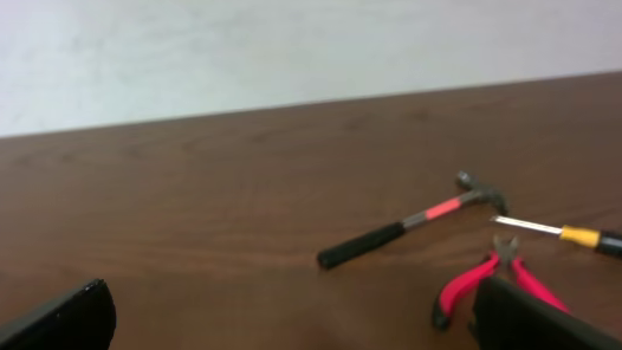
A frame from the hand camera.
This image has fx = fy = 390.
Query: Please estimate how far the hammer at (380,238) lies from point (240,251). I need it in m. Number only.
Result: 0.126
Query: Where along the depth axis is the hammer at (380,238), counting from the camera? I need it in m. Number only.
Result: 0.336
Query: Can you tell me whether point (240,251) or point (198,309) is closer to the camera?
Result: point (198,309)
Query: Distance of point (151,229) from camera < 0.2 m?
Result: no
Query: Compute the norm of the vector from point (198,309) to point (103,286). I need it in m. Number only.
Result: 0.232
Query: Does the gap between the lens and point (364,187) exceed 1 m?
Result: no
Query: Any idea how far point (151,229) is from point (116,99)? I need it in m. Number only.
Result: 0.328
